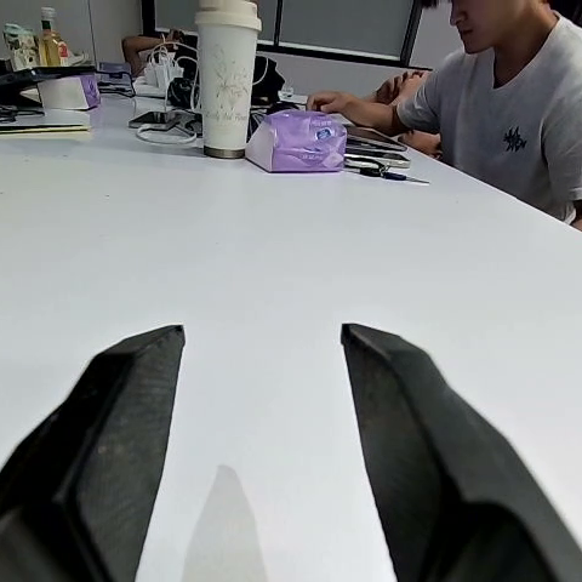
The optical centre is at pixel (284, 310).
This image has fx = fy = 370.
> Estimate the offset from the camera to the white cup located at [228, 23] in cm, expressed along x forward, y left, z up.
(44.4, 6.0, 34.7)
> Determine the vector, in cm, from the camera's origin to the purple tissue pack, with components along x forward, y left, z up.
(47.9, -1.9, 22.3)
